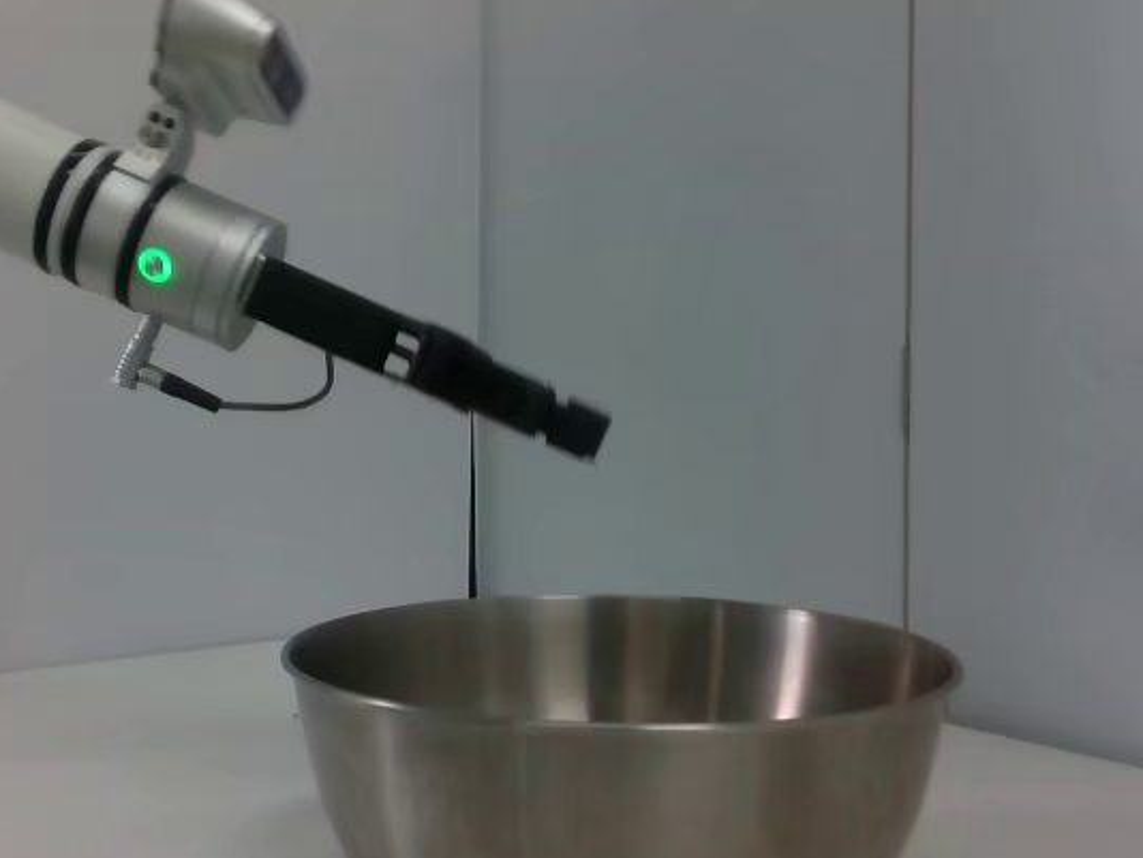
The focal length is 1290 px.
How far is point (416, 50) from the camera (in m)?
0.94
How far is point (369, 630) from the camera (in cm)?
52.8
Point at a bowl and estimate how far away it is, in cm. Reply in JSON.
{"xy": [608, 769], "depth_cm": 36.0}
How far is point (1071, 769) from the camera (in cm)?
64.6
